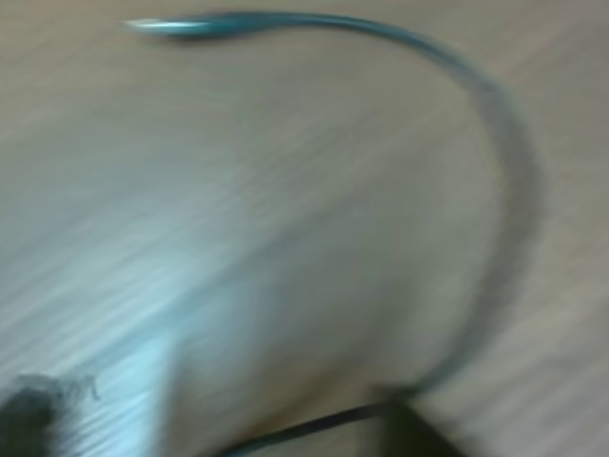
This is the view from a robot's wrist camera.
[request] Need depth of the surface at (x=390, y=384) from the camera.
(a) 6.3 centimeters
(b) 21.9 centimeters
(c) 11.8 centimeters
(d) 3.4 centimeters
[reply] (b)
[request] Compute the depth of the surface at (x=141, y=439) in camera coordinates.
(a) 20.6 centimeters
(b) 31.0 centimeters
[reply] (a)
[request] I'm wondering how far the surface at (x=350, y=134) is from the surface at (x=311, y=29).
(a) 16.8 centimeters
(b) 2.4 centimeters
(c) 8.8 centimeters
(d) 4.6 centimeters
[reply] (d)
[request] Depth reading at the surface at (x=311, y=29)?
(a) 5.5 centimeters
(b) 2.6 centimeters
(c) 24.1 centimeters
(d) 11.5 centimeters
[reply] (c)
